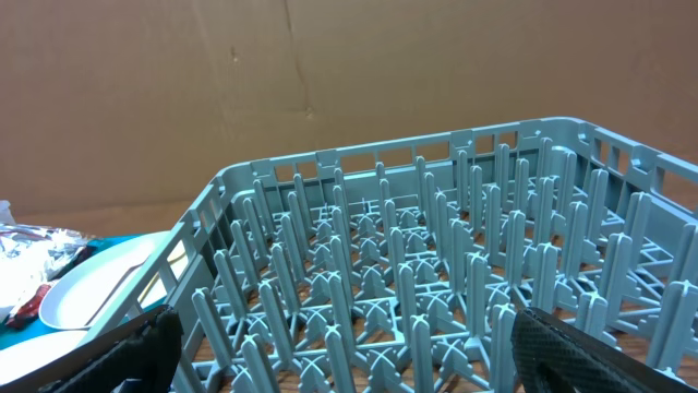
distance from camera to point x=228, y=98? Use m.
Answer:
0.60 meters
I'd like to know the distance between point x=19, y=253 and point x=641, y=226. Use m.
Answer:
0.74 meters
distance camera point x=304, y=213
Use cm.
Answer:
48 centimeters
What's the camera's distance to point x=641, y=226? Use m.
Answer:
0.32 meters
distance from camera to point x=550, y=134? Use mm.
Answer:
466 millimeters
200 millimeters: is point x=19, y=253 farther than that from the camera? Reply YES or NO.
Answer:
YES
